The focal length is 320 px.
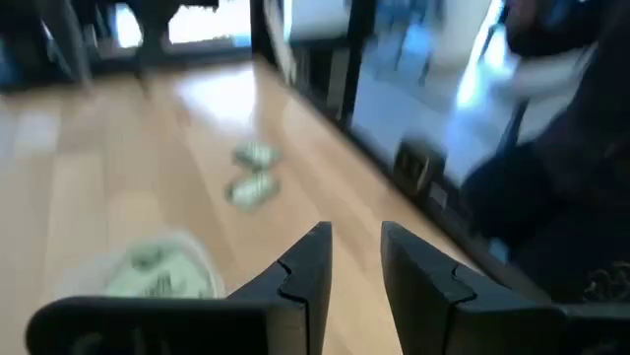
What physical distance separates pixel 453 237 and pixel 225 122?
32.7 cm

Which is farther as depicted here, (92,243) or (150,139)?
(150,139)

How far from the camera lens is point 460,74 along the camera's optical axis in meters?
3.179

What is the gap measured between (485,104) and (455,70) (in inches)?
28.78

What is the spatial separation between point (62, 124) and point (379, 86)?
2.634 m

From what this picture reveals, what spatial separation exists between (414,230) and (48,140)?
44.4 centimetres

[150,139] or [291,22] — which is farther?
[291,22]

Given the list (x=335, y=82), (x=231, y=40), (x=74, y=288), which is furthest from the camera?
(x=335, y=82)

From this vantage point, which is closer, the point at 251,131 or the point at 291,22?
the point at 251,131

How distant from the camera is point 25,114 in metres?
0.426

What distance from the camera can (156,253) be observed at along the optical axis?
0.214 meters

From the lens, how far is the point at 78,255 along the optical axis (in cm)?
26.7

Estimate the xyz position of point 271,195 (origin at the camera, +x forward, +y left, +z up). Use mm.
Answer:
(341, 50, -16)

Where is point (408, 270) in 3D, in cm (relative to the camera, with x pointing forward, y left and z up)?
(7.8, -2.2, -2.2)

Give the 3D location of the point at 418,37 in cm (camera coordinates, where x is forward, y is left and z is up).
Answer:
(304.8, -97.0, 137.1)

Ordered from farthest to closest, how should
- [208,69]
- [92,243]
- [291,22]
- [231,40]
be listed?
[291,22] → [231,40] → [208,69] → [92,243]

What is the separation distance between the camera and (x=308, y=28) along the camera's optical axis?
2.350ft

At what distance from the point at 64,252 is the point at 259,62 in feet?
1.583

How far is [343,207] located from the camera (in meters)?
0.336

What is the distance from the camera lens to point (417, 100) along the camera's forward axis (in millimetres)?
2630

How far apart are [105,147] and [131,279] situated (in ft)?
0.831

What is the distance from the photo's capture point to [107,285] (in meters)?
0.199

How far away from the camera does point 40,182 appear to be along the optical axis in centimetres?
33.0
